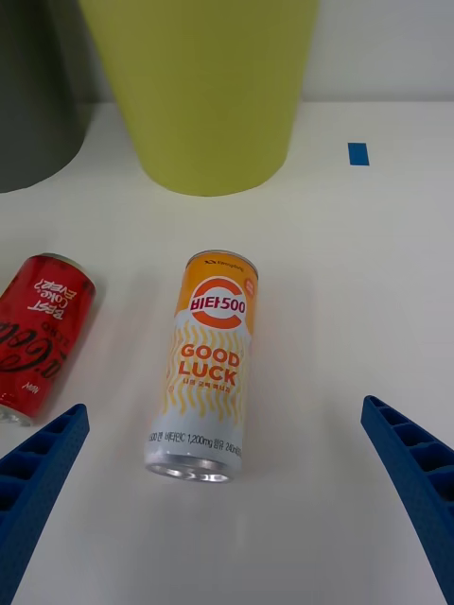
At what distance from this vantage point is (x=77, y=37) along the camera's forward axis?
39.2cm

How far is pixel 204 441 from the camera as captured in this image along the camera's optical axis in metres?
0.177

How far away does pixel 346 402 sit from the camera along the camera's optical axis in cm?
23.8

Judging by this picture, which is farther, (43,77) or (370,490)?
(43,77)

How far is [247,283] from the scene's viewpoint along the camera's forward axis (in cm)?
23.5

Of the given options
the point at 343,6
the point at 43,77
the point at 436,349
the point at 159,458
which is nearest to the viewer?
the point at 159,458

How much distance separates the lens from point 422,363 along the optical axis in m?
0.250

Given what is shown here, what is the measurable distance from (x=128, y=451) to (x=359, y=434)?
0.142 metres

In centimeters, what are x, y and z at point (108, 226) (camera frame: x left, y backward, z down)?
(10.6, -33.6, -7.0)

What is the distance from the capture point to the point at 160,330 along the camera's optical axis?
273mm

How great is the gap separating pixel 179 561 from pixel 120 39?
1.041 feet

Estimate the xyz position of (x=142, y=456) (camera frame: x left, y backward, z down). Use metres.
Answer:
(0.051, -0.224, 0.093)

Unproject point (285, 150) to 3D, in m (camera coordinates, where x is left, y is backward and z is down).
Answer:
(-0.058, -0.363, -0.150)

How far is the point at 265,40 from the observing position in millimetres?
239

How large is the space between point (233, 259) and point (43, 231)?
0.201 m

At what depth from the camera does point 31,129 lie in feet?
1.099

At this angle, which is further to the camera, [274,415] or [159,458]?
[274,415]

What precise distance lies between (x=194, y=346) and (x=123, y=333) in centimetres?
9.0

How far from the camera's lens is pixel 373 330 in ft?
0.871

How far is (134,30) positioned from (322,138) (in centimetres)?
23.1

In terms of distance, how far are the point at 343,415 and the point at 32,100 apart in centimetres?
36.0

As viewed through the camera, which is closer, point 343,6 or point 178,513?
point 178,513

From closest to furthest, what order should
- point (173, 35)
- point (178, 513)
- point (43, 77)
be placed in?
point (178, 513) < point (173, 35) < point (43, 77)
